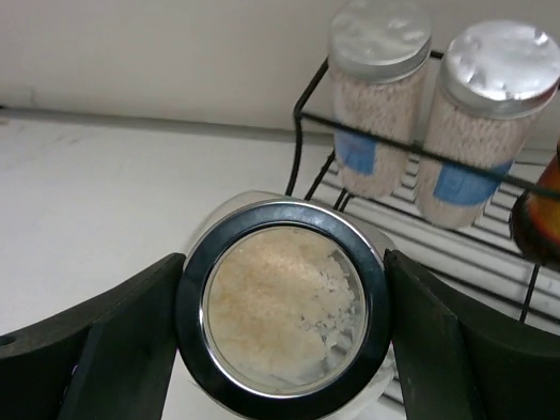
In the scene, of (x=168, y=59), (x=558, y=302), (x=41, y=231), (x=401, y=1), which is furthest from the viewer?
(x=41, y=231)

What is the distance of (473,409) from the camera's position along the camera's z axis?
0.071 metres

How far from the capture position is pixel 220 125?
0.606 m

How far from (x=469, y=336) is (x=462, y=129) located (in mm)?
182

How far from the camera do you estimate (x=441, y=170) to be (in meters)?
0.266

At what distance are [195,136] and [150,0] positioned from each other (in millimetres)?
198

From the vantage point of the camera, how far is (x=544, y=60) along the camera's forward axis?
8.03 inches

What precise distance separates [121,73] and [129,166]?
0.403 ft

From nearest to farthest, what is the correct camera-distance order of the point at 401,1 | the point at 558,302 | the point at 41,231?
1. the point at 401,1
2. the point at 558,302
3. the point at 41,231

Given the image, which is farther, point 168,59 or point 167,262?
point 168,59

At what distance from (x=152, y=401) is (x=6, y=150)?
66.2cm

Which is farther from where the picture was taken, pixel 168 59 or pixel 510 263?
pixel 168 59

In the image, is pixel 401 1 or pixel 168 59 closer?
pixel 401 1

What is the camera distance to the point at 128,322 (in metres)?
0.102

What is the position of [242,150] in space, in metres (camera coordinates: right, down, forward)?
(-0.051, -0.081, 0.575)

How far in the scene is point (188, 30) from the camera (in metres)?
0.465

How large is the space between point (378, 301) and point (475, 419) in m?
0.060

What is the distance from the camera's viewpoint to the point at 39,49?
54.8 centimetres

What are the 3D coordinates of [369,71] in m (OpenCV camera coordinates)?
(0.050, -0.077, 0.232)

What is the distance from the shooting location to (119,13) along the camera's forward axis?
46.5cm

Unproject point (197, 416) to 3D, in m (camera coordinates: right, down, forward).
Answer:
(-0.083, 0.207, 0.427)

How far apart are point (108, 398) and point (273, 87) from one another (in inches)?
18.45

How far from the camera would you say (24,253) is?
55.0cm
